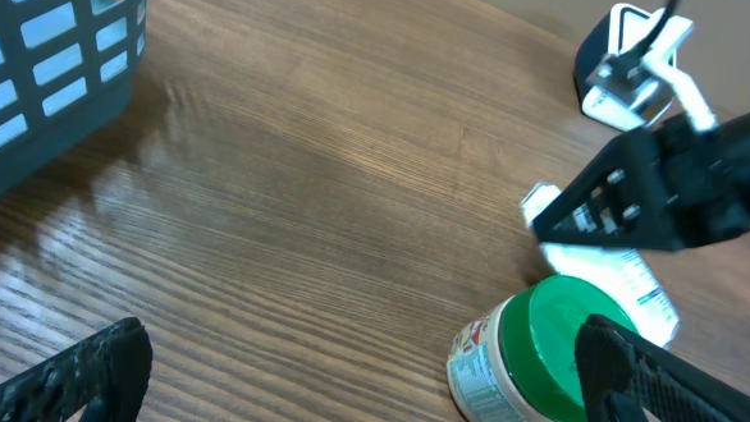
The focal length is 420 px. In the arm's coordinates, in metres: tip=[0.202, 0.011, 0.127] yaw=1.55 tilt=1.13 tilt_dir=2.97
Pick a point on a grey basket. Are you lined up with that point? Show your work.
Grey basket: pixel (50, 14)
Where the gripper would land if lowered straight down: below the image
Offset right in the image ≈ -0.129 m
Offset up in the image ≈ 0.134 m
Image right, in the arm's axes = (cos(yaw), sin(yaw)) = (cos(1.55), sin(1.55)) = (0.021, 1.000)
Image up, in the arm's axes = (-sin(yaw), cos(yaw)) = (-1.000, 0.021)
Move = offset right · image right + offset up · image up = -0.129 · (0.021, 1.000) + 0.134 · (-1.000, 0.021) = (-0.137, -0.126) m
Target = tip + move = (0.202, 0.011) + (-0.137, -0.126) = (0.065, -0.115) m
Length of the move = √((-0.137)² + (-0.126)²) = 0.186 m
Lined up (within 0.02 m)? 0.186 ≥ 0.02, so no
